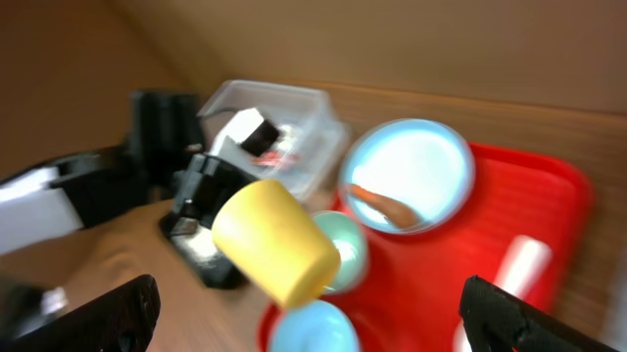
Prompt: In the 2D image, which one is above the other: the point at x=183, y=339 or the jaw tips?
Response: the jaw tips

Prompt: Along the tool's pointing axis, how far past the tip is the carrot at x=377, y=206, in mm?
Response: 325

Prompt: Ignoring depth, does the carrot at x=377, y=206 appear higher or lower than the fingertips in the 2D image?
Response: higher

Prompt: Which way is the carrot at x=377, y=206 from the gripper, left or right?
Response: right

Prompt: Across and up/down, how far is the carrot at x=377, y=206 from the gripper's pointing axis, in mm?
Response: right 94, then down 159

